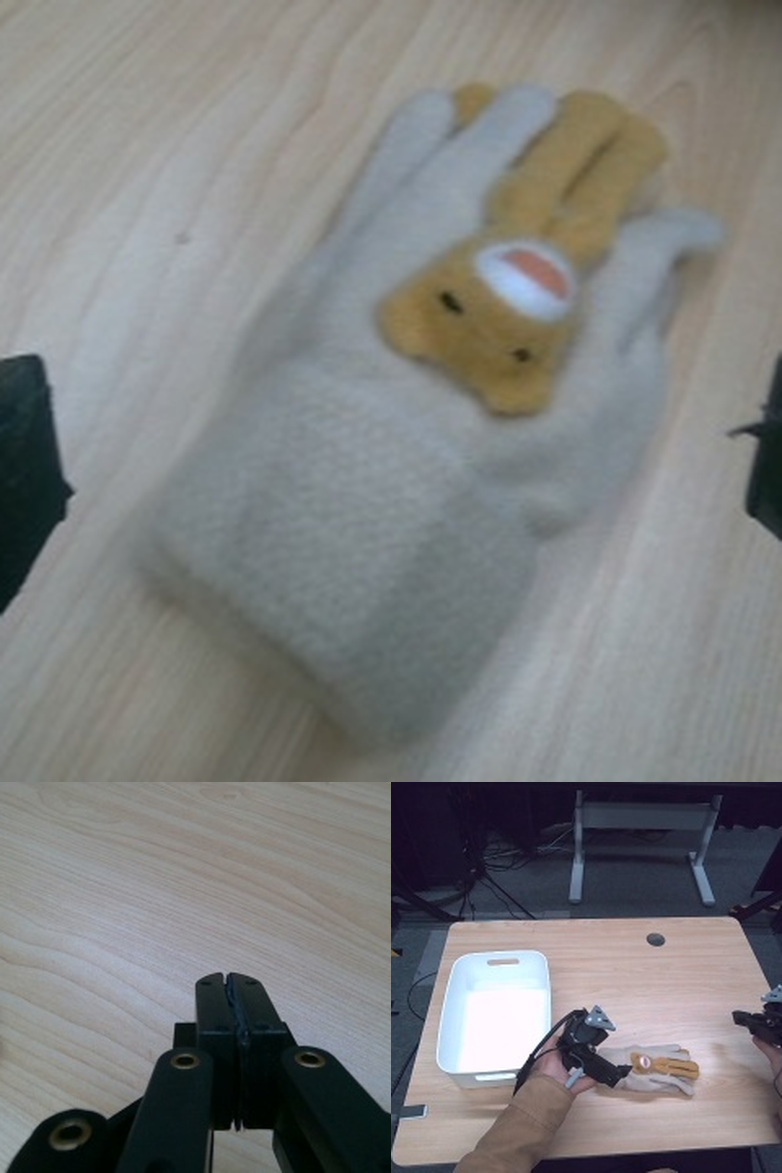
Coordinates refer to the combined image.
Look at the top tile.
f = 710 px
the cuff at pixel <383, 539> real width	3 inches
